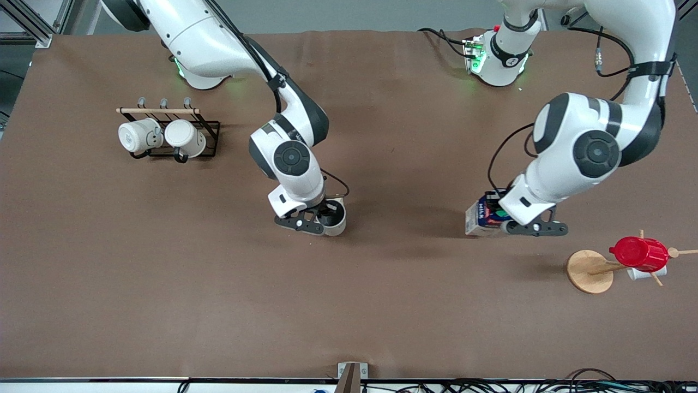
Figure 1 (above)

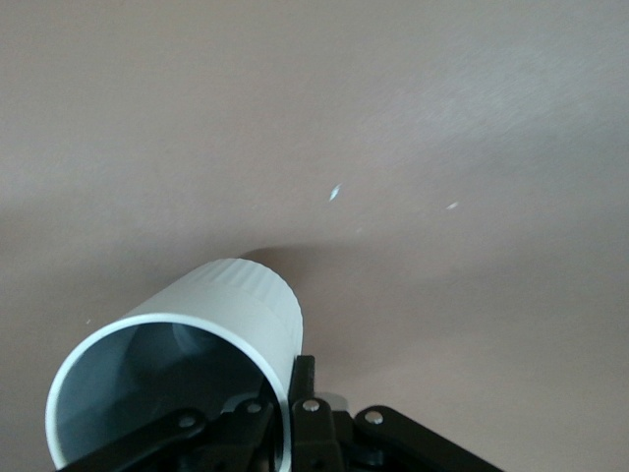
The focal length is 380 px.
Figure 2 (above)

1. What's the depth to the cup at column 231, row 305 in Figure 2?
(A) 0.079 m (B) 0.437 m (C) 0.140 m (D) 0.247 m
(C) 0.140 m
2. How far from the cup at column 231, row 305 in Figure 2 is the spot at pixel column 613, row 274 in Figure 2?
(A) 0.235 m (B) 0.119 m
(A) 0.235 m
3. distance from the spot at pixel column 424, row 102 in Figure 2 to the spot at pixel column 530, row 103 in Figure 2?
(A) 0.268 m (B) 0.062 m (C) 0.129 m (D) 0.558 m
(B) 0.062 m
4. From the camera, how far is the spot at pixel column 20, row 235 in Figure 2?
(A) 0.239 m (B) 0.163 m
(A) 0.239 m
